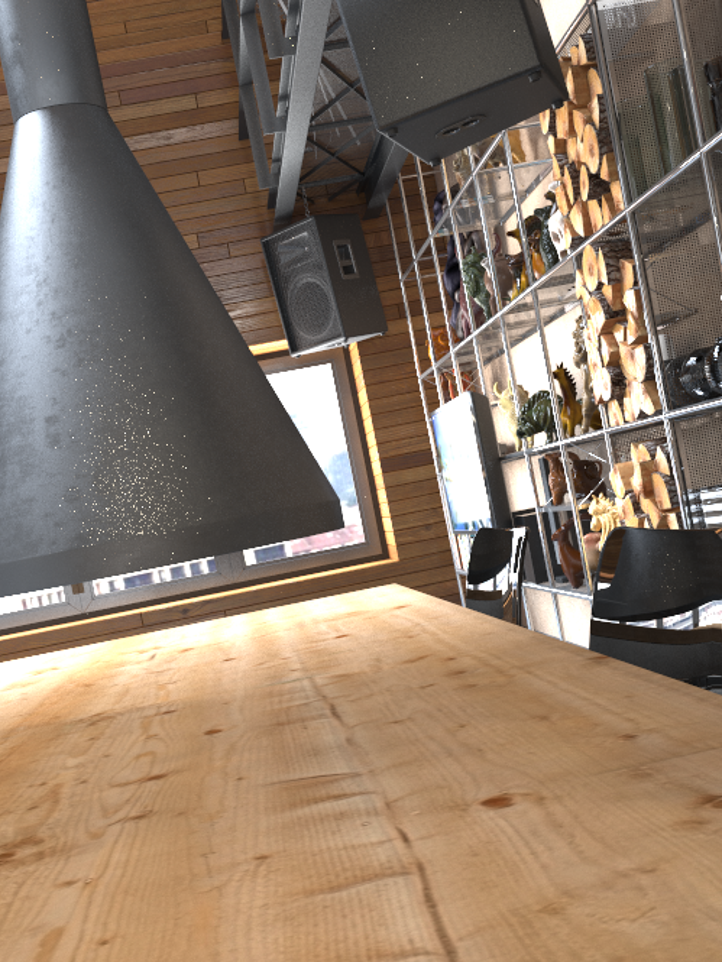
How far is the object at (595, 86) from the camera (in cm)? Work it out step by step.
Endpoints: (568, 91), (646, 88)
True size ≈ 22.4 cm
Size in pixels = √((646 − 568)² + (91 − 88)²) = 78 px
Focal length ≈ 1280 px
Distance from the camera = focal length × true size / size in pixels = 1280 × 22.4 / 78 = 367.6 cm
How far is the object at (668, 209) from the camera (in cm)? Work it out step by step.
Endpoints: (636, 214), (709, 214)
True size ≈ 20.8 cm
Size in pixels = 709 − 636 = 73 px
Distance from the camera = focal length × true size / size in pixels = 1280 × 20.8 / 73 = 364.7 cm
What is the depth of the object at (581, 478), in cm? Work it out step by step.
Endpoints: (547, 478), (602, 478)
True size ≈ 21.6 cm
Size in pixels = 602 − 547 = 55 px
Distance from the camera = focal length × true size / size in pixels = 1280 × 21.6 / 55 = 502.7 cm
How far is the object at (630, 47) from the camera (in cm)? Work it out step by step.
Endpoints: (580, 32), (677, 32)
True size ≈ 26.9 cm
Size in pixels = 677 − 580 = 97 px
Distance from the camera = focal length × true size / size in pixels = 1280 × 26.9 / 97 = 355.0 cm
